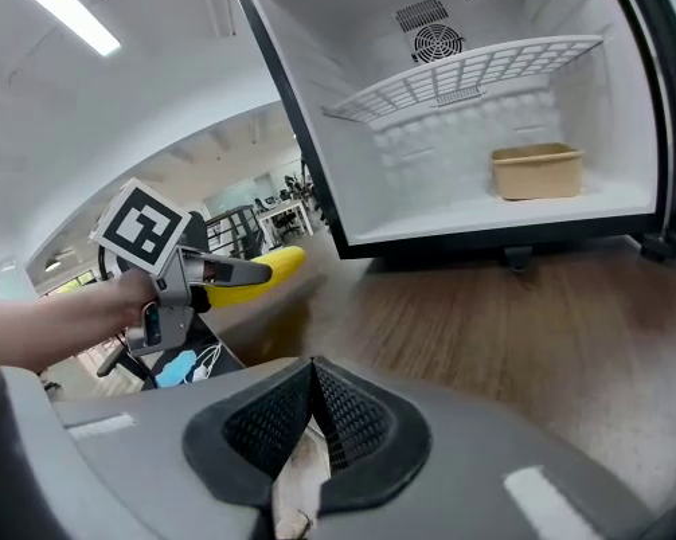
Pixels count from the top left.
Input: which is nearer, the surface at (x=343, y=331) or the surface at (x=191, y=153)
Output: The nearer one is the surface at (x=343, y=331).
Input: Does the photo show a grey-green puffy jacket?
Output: No
